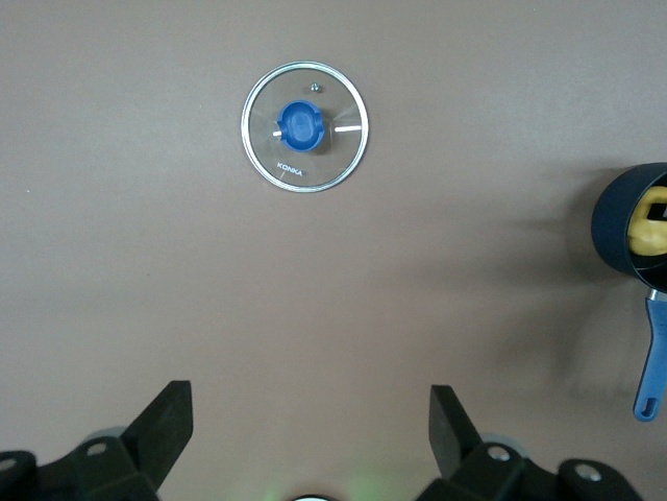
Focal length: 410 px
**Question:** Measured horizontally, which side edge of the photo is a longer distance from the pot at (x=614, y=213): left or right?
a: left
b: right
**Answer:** a

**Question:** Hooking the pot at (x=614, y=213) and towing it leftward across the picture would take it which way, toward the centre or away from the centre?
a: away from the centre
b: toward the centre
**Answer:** b

